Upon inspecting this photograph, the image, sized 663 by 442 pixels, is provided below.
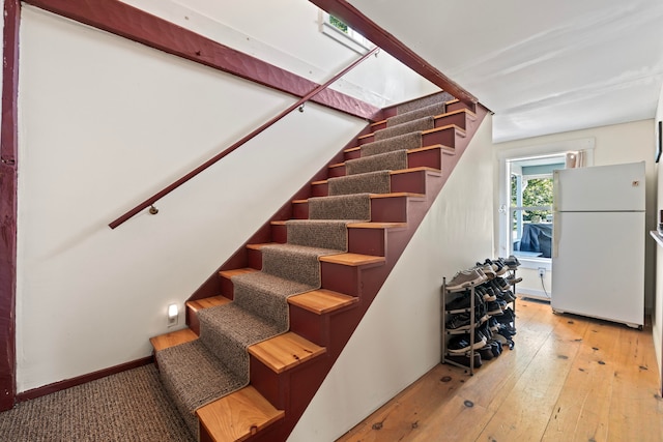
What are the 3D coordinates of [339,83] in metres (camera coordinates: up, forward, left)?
(1.39, 2.83, -0.08)

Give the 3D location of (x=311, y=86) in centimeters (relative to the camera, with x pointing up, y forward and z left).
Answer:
(124, 258, 19)

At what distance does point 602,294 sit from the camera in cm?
277

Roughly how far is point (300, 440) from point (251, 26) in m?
2.73

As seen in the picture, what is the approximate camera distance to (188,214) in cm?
191

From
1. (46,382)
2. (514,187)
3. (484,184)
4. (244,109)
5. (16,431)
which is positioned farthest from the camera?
(514,187)

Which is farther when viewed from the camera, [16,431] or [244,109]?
[244,109]

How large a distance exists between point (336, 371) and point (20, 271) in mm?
1643

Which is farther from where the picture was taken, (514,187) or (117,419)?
(514,187)

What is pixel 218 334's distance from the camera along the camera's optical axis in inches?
59.3

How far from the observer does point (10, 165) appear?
135cm

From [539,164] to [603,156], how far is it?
1.42 meters

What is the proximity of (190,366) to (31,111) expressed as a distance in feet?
5.02

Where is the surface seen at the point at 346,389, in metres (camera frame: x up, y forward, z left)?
(-0.84, 1.39, -0.07)

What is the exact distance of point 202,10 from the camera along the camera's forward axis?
6.45ft

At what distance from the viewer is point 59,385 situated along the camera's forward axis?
4.93 feet

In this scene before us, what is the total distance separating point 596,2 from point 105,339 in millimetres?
3066

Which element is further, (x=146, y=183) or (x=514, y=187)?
(x=514, y=187)

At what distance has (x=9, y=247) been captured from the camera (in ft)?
4.40

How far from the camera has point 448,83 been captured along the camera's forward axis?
2.03m

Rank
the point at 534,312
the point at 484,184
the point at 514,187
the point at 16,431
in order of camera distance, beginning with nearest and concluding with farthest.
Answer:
the point at 16,431
the point at 484,184
the point at 534,312
the point at 514,187

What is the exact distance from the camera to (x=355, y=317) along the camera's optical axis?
4.60 feet

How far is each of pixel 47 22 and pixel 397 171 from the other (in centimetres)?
212
